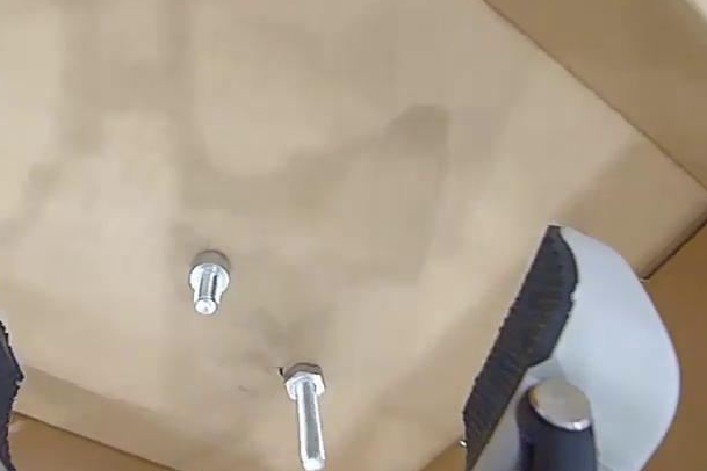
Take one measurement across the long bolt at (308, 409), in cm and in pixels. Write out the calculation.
True size ≈ 3.7 cm
Opposite edges: (299, 365), (322, 469)
Size in pixels = √((322 − 299)² + (469 − 365)²) = 107 px
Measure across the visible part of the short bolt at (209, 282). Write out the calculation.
True size ≈ 2.1 cm
Opposite edges: (209, 252), (209, 316)
Size in pixels = 316 − 252 = 64 px
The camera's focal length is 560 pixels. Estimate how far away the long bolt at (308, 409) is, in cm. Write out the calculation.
Distance from the camera = focal length × true size / size in pixels = 560 × 3.7 / 107 = 19.4 cm
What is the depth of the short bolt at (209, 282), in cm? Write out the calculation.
Distance from the camera = focal length × true size / size in pixels = 560 × 2.1 / 64 = 18.4 cm
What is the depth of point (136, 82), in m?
0.15
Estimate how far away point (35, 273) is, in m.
0.18
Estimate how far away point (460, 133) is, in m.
0.16
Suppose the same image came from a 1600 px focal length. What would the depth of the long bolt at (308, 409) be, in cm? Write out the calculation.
Distance from the camera = focal length × true size / size in pixels = 1600 × 3.7 / 107 = 55.3 cm
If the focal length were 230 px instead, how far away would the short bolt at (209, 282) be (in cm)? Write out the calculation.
Distance from the camera = focal length × true size / size in pixels = 230 × 2.1 / 64 = 7.5 cm
